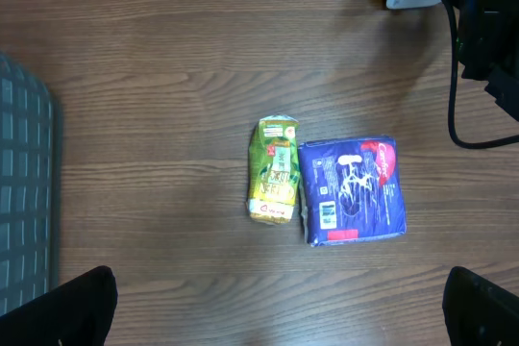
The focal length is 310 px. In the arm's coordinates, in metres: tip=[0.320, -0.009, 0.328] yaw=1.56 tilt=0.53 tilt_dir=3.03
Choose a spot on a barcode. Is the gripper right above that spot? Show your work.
Barcode: at (327, 206)
Spot straight below the gripper: (257, 217)
Error right in the picture: about 0.084 m
Error up in the picture: about 0.016 m
Picture right, in the arm's axes = (cos(yaw), sin(yaw)) = (cos(1.56), sin(1.56)) = (0.011, 1.000)
Picture up, in the arm's axes = (-sin(yaw), cos(yaw)) = (-1.000, 0.011)
Move = error right * picture right + error up * picture up = 0.084 * (0.011, 1.000) + 0.016 * (-1.000, 0.011) = (-0.015, 0.084) m
New position = tip + move = (0.320, -0.009) + (-0.015, 0.084) = (0.305, 0.075) m
Distance to move = sqrt((-0.015)^2 + 0.084^2) = 0.085 m
Lined up (within 0.02 m)? 0.085 >= 0.02, so no
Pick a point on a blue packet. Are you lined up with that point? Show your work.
Blue packet: at (353, 212)
Spot straight below the gripper: (257, 217)
Error right in the picture: about 0.115 m
Error up in the picture: about 0.008 m
Picture right, in the arm's axes = (cos(yaw), sin(yaw)) = (cos(1.56), sin(1.56)) = (0.011, 1.000)
Picture up, in the arm's axes = (-sin(yaw), cos(yaw)) = (-1.000, 0.011)
Move = error right * picture right + error up * picture up = 0.115 * (0.011, 1.000) + 0.008 * (-1.000, 0.011) = (-0.007, 0.115) m
New position = tip + move = (0.320, -0.009) + (-0.007, 0.115) = (0.313, 0.106) m
Distance to move = sqrt((-0.007)^2 + 0.115^2) = 0.115 m
Lined up (within 0.02 m)? 0.115 >= 0.02, so no
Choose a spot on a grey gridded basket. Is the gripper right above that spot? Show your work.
Grey gridded basket: at (13, 116)
Spot straight below the gripper: (257, 217)
Error right in the picture: about -0.261 m
Error up in the picture: about 0.107 m
Picture right, in the arm's axes = (cos(yaw), sin(yaw)) = (cos(1.56), sin(1.56)) = (0.011, 1.000)
Picture up, in the arm's axes = (-sin(yaw), cos(yaw)) = (-1.000, 0.011)
Move = error right * picture right + error up * picture up = -0.261 * (0.011, 1.000) + 0.107 * (-1.000, 0.011) = (-0.110, -0.260) m
New position = tip + move = (0.320, -0.009) + (-0.110, -0.260) = (0.210, -0.269) m
Distance to move = sqrt((-0.110)^2 + (-0.260)^2) = 0.282 m
Lined up (within 0.02 m)? 0.282 >= 0.02, so no
